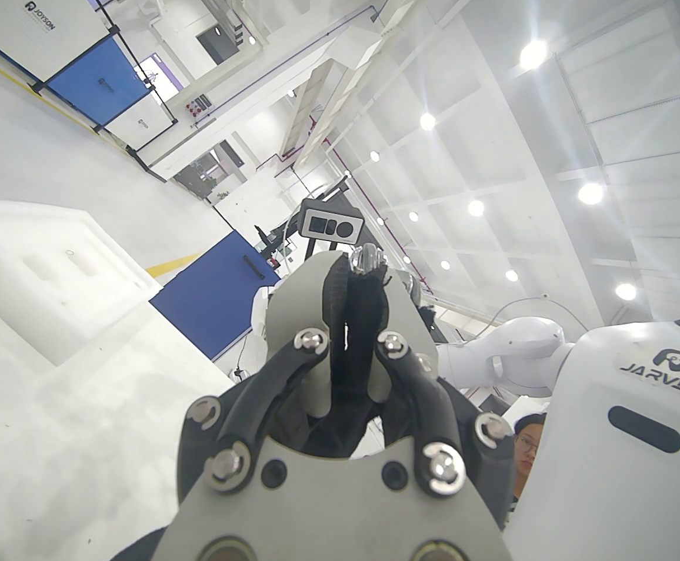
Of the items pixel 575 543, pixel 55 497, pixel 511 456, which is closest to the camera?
pixel 511 456

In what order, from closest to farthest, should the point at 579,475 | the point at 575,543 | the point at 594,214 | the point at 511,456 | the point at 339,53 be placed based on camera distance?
the point at 511,456
the point at 575,543
the point at 579,475
the point at 594,214
the point at 339,53

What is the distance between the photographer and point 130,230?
2515mm

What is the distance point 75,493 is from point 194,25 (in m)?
6.879

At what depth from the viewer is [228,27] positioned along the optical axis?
4.179m

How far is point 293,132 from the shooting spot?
6.312m

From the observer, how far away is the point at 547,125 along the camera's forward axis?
2.691 metres

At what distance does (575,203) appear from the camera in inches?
117.84

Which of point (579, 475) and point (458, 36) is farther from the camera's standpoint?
point (458, 36)

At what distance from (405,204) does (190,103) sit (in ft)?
13.596

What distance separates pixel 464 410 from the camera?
3.04 inches

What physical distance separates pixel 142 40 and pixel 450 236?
6384mm

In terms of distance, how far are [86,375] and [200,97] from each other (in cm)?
493.9

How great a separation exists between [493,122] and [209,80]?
389.8 centimetres

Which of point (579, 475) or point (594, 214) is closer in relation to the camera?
point (579, 475)

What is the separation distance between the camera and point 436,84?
3.416 meters

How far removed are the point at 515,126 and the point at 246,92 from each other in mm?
3554

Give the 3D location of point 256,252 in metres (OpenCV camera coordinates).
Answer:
(-0.400, -0.133, 1.335)

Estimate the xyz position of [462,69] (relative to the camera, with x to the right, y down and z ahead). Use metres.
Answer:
(1.369, -2.359, 3.016)

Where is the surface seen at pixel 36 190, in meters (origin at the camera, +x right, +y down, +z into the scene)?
(-1.919, -0.566, 1.605)

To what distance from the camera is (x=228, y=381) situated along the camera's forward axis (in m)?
0.602

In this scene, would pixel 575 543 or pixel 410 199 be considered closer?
pixel 575 543

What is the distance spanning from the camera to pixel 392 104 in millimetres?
4261
